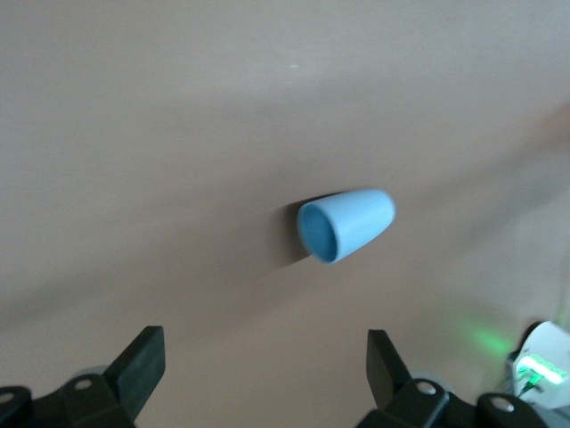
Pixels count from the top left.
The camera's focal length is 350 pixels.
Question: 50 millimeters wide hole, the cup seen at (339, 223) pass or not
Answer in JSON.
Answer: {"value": false}

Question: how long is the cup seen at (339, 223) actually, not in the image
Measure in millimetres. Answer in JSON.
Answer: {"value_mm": 126}

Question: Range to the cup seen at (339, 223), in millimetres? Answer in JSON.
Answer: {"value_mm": 378}

